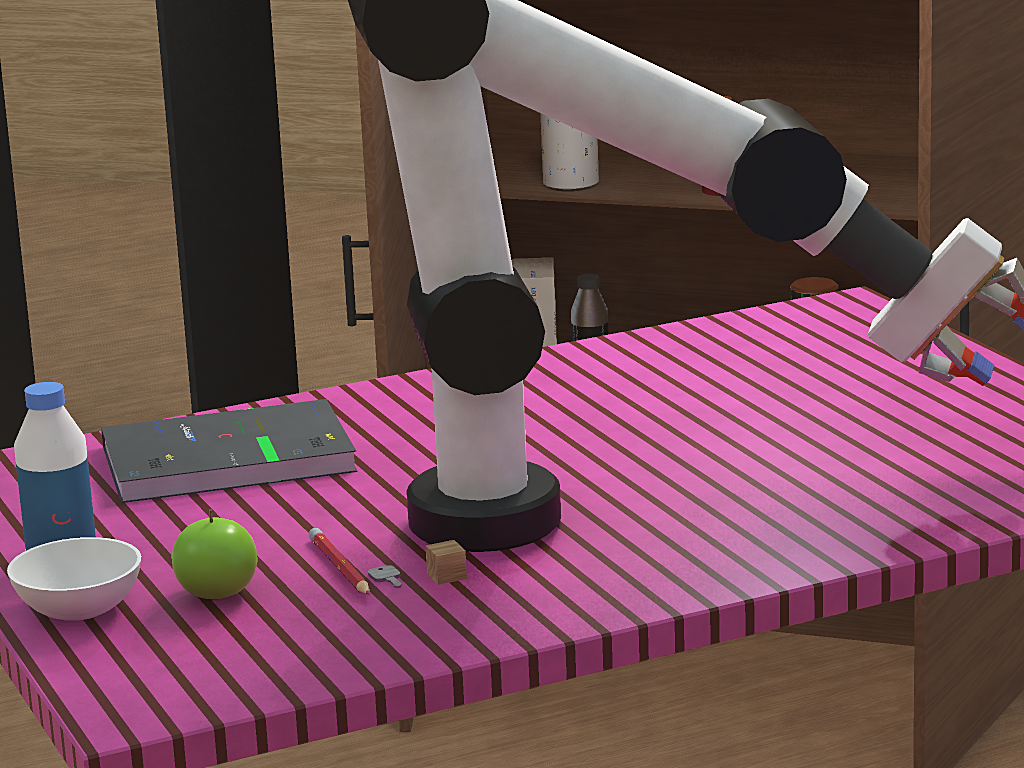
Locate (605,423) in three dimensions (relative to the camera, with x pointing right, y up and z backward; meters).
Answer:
(0.083, -0.035, -2.370)

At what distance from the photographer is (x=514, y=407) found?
6.912 feet

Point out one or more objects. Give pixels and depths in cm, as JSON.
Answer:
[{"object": "book", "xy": [227, 450], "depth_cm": 229.1}, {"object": "pencil", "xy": [339, 560], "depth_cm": 208.0}]

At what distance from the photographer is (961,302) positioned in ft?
7.15

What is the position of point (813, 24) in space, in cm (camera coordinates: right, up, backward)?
(40.5, 48.3, -358.8)

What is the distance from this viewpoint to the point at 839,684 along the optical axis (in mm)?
3433

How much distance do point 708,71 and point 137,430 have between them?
1.52 meters

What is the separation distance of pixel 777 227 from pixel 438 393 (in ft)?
0.99

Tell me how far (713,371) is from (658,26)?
4.158 feet

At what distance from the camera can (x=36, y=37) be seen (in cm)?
590.2

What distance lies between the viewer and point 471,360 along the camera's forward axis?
2062 mm

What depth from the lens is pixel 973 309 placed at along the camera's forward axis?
304.8 cm

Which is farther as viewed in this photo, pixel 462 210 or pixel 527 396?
pixel 527 396

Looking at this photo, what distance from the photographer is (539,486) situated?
2141mm

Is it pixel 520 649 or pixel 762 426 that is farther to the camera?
pixel 762 426

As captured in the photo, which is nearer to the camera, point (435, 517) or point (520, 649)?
point (520, 649)

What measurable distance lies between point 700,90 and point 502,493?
0.36m

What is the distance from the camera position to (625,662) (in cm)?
196.9
